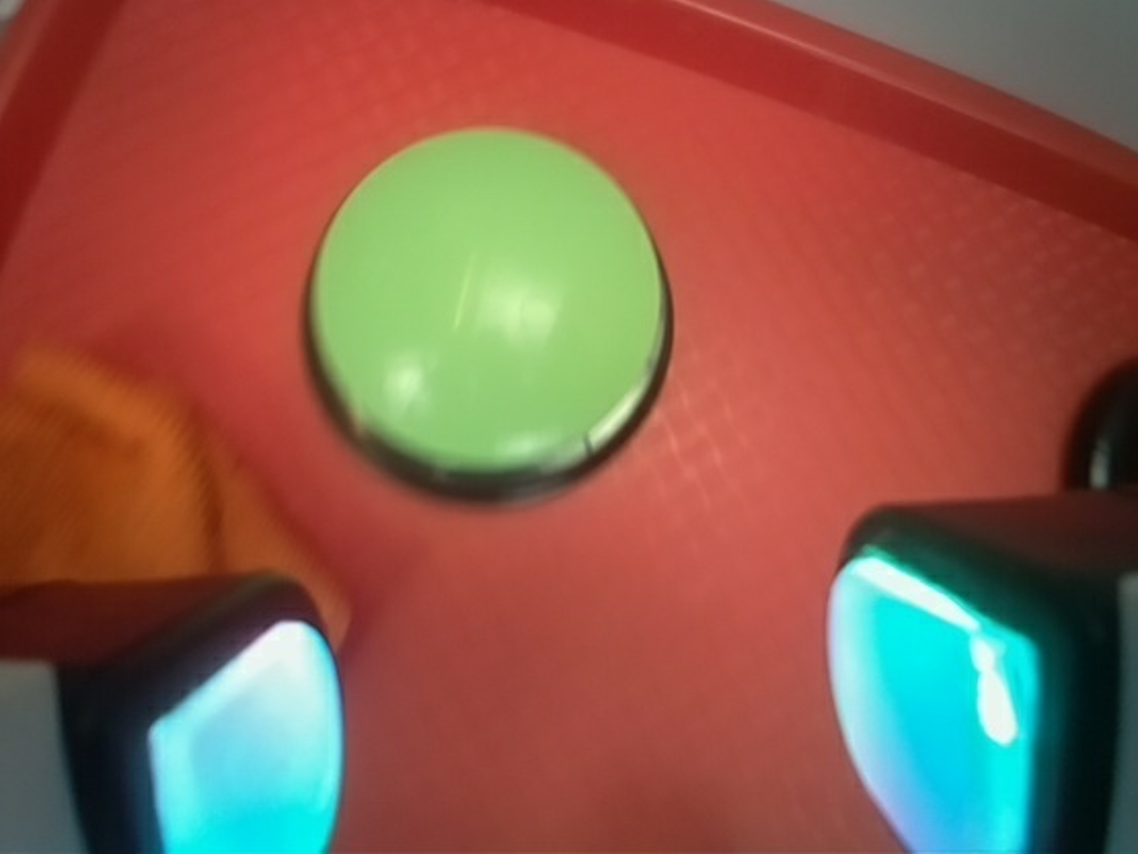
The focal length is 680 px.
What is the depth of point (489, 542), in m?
0.163
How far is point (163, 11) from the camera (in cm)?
17.2
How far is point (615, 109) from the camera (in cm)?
18.4
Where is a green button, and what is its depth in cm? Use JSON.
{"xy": [489, 306], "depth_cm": 13.6}
